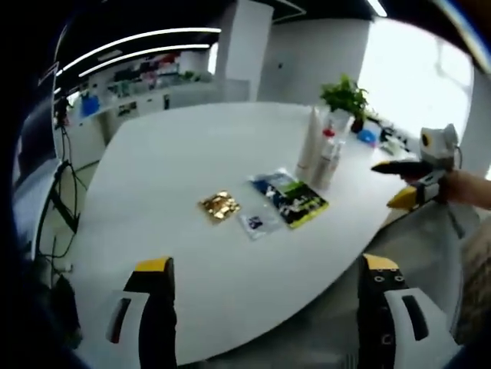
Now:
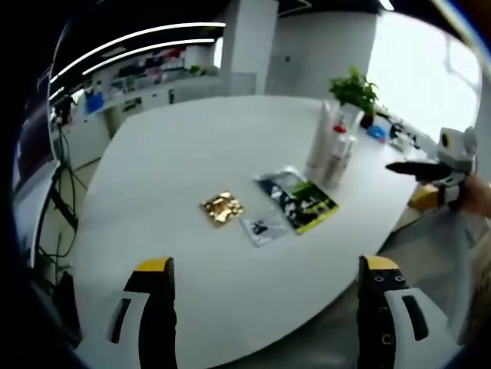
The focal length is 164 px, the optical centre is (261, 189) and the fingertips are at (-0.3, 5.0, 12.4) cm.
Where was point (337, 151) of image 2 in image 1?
[327, 153]
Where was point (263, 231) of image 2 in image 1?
[259, 226]
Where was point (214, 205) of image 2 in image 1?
[213, 203]
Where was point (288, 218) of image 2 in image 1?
[281, 214]
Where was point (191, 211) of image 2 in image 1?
[189, 210]
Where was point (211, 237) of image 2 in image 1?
[209, 233]
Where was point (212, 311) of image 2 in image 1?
[210, 302]
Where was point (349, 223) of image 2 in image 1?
[339, 219]
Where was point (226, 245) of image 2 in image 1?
[224, 239]
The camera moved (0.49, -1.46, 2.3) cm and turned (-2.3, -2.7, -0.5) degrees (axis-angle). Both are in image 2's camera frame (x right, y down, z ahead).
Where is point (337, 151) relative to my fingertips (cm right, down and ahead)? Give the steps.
In image 1: (327, 153)
Lens distortion: small
Corrected for the turn = (327, 153) rotated by (2.3, 2.7, 0.5) degrees = (337, 146)
Shift in y = 146 - 151 = -5 px, too small to triangulate
Depth ≈ 29.8 cm
Right of the camera ≈ 15.5 cm
Down from the camera ≈ -7.5 cm
Offset = (right, down, depth) - fingertips = (15.5, -7.5, 29.8) - (-0.3, 5.0, 12.4) = (15.8, -12.5, 17.4) cm
Between the fingers? no
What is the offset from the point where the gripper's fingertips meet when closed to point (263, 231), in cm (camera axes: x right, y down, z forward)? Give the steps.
In image 1: (259, 226)
Lens distortion: small
Corrected for the turn = (259, 226) rotated by (2.3, 2.7, 0.5) degrees = (266, 219)
Shift in y = 219 - 231 = -12 px
Pixels from centre = 219 - 189 = 30 px
Depth = (focal length × move down - pixels from centre × move ahead) / shift = (164 × (-1.46) - 30 × 2.3) / (-12) = (-239.44 - 69) / (-12) = -308.44 / (-12) = 25.7 cm
Right of the camera ≈ 0.4 cm
Down from the camera ≈ 6.8 cm
Offset = (right, down, depth) - fingertips = (0.4, 6.8, 25.7) - (-0.3, 5.0, 12.4) = (0.7, 1.8, 13.3) cm
Between the fingers? no
